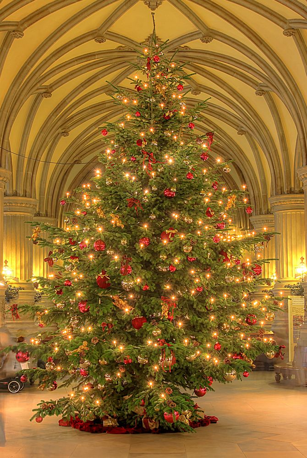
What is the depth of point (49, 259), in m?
7.523
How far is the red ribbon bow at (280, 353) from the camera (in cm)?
766.4
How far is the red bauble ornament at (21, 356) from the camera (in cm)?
705.9
